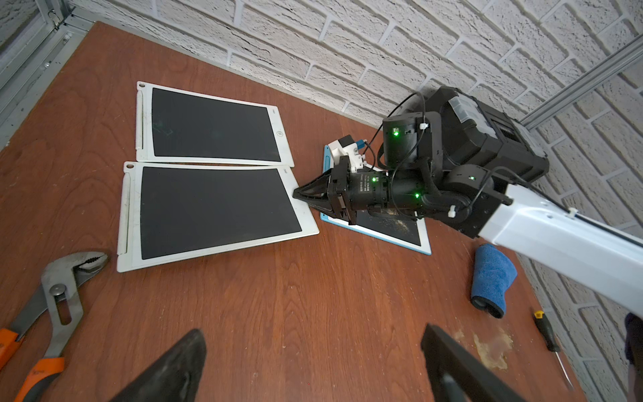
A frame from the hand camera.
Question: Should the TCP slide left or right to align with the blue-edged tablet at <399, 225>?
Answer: right

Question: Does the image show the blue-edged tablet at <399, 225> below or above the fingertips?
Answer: above

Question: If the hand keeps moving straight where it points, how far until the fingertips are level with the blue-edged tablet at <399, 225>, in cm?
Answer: roughly 37 cm

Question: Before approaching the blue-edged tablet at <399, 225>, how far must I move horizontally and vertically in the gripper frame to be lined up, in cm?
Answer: 18 cm to the right, then 17 cm down

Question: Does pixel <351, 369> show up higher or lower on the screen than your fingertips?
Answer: lower

